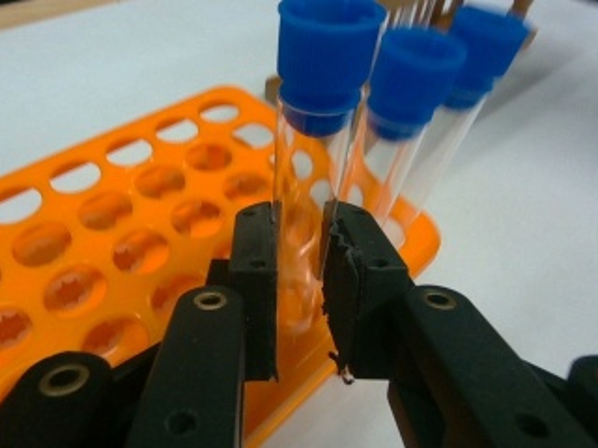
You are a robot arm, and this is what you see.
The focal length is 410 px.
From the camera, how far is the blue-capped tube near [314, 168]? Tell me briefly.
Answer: Relative to the camera, the blue-capped tube near [314, 168] sits at a depth of 2.7 inches.
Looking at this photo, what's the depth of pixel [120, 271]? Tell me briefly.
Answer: In this image, the depth of pixel [120, 271] is roughly 4.8 inches.
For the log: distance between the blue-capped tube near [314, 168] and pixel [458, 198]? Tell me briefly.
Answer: The estimated distance from pixel [458, 198] to the blue-capped tube near [314, 168] is 7.3 inches.
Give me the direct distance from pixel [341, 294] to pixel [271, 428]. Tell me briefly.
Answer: The vector from pixel [341, 294] to pixel [271, 428] has a length of 1.5 inches.
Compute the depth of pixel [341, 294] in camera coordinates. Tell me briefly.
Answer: Pixel [341, 294] sits 3.3 inches from the camera.
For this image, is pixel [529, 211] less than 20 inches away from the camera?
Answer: yes
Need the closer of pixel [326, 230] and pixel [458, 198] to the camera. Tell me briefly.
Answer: Pixel [326, 230] and pixel [458, 198] differ in depth, and the closer of them is pixel [326, 230].
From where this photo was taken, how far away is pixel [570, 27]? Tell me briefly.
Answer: Pixel [570, 27] sits 16.0 inches from the camera.
